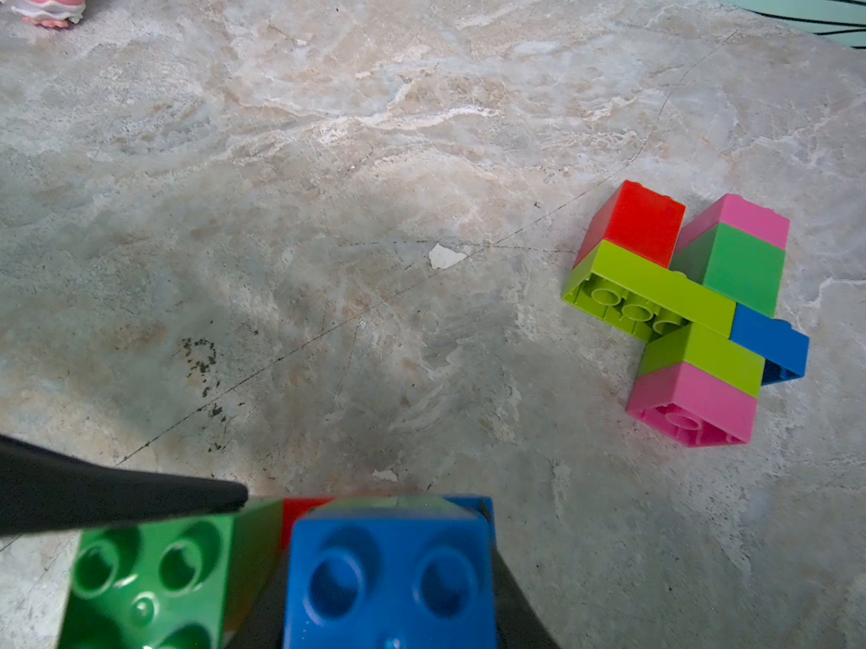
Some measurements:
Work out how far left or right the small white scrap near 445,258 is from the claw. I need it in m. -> right 0.036
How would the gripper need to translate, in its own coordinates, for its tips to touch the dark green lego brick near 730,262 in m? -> right 0.173 / up 0.030 / forward 0.114
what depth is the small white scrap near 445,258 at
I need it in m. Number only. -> 0.211
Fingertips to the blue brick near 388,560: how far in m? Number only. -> 0.041
